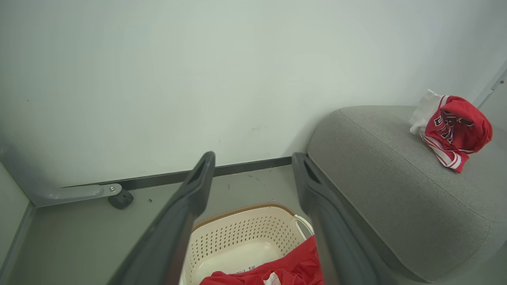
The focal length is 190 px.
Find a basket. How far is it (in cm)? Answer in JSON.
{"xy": [243, 238], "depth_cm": 55.9}
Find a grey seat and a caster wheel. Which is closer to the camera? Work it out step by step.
Grey seat: pixel (432, 210), depth ≈ 44.7 cm
Caster wheel: pixel (120, 200), depth ≈ 55.4 cm
Compare the depths: 44.7 < 55.4
Closer: grey seat
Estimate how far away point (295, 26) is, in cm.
51.4
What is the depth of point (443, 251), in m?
0.43
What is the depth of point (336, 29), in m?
0.57
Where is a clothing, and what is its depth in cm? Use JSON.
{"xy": [307, 274], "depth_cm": 42.8}
